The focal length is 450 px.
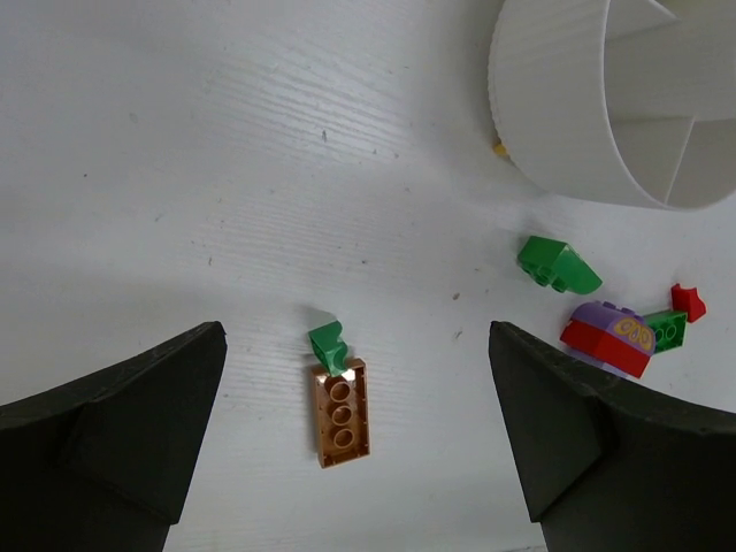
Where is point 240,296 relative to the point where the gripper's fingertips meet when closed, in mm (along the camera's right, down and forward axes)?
(-63, -9, 89)

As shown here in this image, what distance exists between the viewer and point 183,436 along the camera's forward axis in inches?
4.72

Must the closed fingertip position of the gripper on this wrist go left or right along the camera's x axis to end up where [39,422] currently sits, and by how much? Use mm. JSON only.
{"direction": "left", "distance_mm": 47}

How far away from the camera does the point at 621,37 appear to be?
0.670 feet

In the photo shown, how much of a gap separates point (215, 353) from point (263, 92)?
137 millimetres

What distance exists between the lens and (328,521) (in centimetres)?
29.7

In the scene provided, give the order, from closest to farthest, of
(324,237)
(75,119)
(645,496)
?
(645,496) < (75,119) < (324,237)

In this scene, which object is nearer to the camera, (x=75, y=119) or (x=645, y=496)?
(x=645, y=496)

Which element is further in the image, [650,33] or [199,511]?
[199,511]

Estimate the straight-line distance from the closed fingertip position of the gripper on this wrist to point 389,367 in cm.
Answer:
14.4

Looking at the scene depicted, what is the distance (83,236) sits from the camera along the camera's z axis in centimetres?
20.3

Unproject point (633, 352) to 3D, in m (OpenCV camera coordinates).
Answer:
(0.195, 0.052, 0.332)

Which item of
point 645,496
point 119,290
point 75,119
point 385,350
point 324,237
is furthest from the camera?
point 385,350

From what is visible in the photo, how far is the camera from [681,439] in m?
0.057

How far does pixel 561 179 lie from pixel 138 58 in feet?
0.696

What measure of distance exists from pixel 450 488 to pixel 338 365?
0.164 meters

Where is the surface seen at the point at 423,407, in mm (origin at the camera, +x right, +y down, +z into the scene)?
(36, 85, 306)

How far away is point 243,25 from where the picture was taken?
20.9cm

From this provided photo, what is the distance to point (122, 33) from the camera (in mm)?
191

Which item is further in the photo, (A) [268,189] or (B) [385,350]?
(B) [385,350]

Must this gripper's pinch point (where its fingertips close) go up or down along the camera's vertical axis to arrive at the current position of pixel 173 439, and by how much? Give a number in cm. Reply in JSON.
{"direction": "down", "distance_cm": 2.4}

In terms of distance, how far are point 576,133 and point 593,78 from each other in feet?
0.088

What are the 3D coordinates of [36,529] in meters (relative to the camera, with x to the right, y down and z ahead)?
(-0.053, 0.039, 0.071)

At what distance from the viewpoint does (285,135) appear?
0.749 feet

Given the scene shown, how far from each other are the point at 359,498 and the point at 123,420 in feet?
0.806

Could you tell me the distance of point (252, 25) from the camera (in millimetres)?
210

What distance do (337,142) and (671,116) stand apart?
0.536ft
